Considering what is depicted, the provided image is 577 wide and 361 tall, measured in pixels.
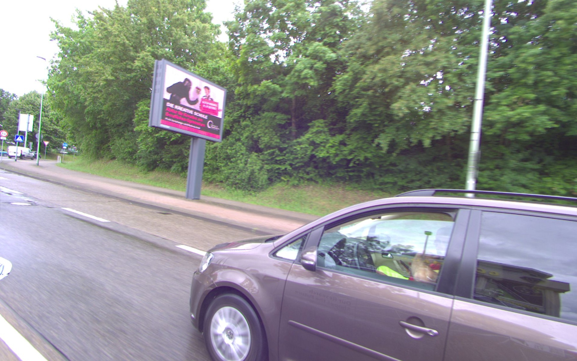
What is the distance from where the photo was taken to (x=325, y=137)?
15.9 meters

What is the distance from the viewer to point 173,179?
23.2 metres

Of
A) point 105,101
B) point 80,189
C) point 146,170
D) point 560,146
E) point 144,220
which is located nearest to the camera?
point 144,220

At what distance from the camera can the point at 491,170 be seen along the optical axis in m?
13.1

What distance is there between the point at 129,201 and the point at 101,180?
10230mm

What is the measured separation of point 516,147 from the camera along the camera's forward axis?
12833 mm

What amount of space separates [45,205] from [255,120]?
12.8 metres

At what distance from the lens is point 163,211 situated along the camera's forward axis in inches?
438

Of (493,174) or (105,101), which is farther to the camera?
(105,101)

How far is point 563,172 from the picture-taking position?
11914mm

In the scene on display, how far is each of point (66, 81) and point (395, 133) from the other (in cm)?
3127

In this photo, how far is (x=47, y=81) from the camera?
29516mm

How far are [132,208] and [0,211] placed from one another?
3723 millimetres

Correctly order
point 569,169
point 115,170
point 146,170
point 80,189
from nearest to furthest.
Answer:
point 569,169, point 80,189, point 146,170, point 115,170

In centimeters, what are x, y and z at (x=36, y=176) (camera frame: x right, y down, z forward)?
(-1577, -73, 1848)

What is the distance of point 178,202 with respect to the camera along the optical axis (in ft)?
43.6

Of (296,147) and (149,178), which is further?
(149,178)

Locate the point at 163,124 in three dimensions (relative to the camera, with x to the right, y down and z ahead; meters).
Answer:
(-5.46, -2.68, 12.84)

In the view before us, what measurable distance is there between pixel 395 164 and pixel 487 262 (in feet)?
45.7

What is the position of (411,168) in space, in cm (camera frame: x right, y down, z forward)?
(585, -94, 1424)

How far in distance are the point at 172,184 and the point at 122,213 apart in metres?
13.4

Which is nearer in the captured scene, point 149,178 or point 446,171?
point 446,171

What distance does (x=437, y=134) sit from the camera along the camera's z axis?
11.6 m
